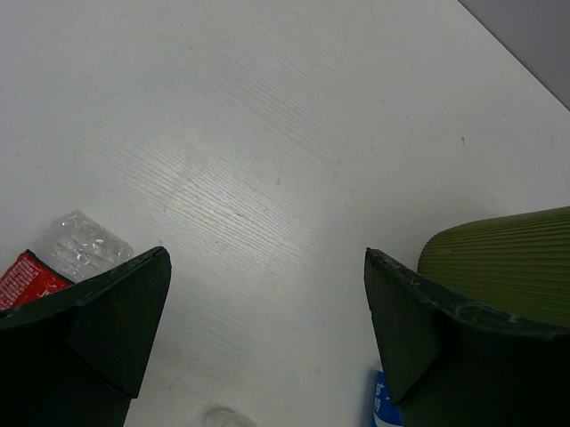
Prompt: How far from the camera would you say pixel (461, 226) is in cm?
Response: approx. 39.7 centimeters

Prompt: Determine the distance from pixel (199, 44) to pixel (533, 277). [cm]
Response: approx. 35.1 centimeters

Prompt: Depth to pixel (199, 44), please. [cm]
Response: approx. 33.0 centimeters

Prompt: Please verify whether the lens is less than 92 centimeters from pixel (362, 209).
Response: yes

Prompt: How long would a straight line from pixel (461, 226) to pixel (362, 209) be in cm?
Response: approx. 12.2 centimeters

Prompt: Pixel (533, 277) — depth in cm?
Response: approx. 26.8 centimeters

